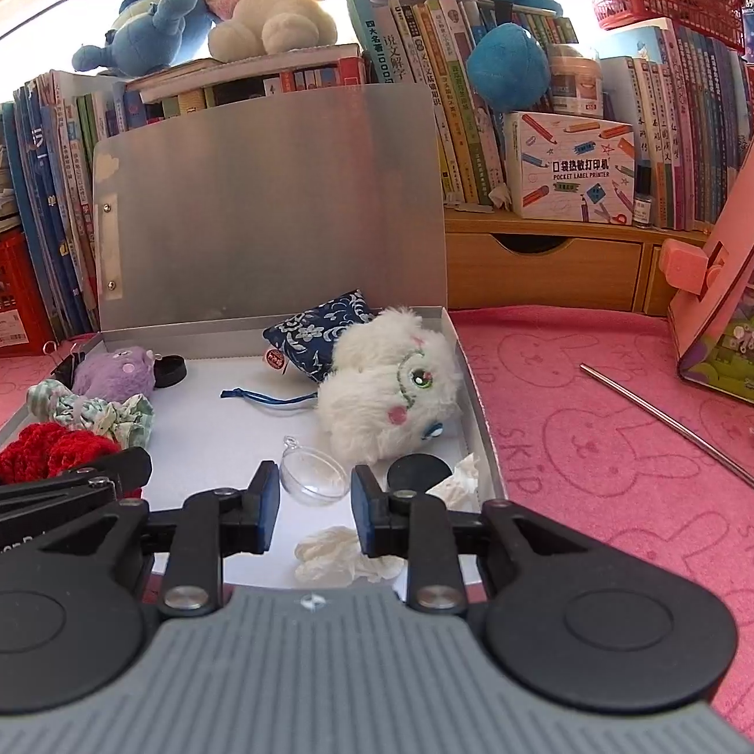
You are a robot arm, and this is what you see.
- For my lab report, what is the width of the white fluffy toy at (388, 396)? Tell me briefly.
- My estimate is 0.080 metres.
- Quick one: the white tissue at (330, 556) or the white fluffy toy at (388, 396), which is farther out from the camera? Tell me briefly.
- It's the white fluffy toy.
